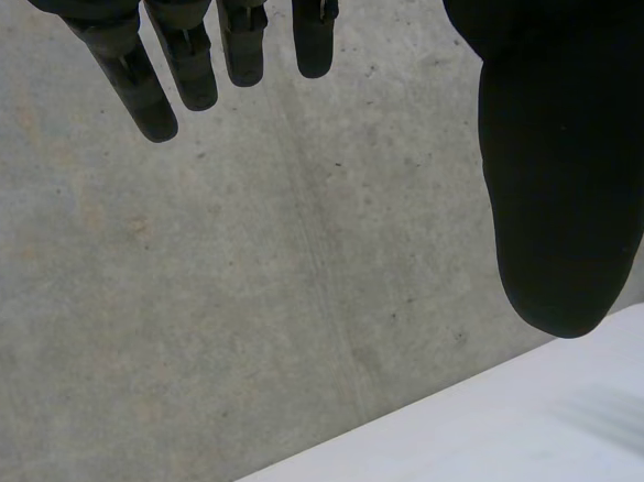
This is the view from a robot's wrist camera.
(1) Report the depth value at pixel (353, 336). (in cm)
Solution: 71.5 centimeters
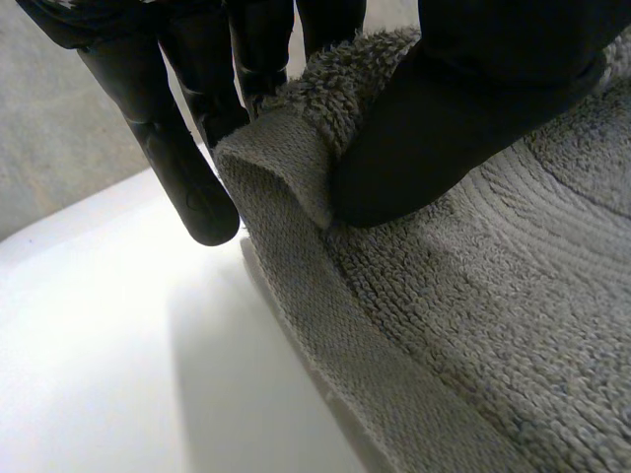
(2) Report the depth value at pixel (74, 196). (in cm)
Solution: 52.1 centimeters
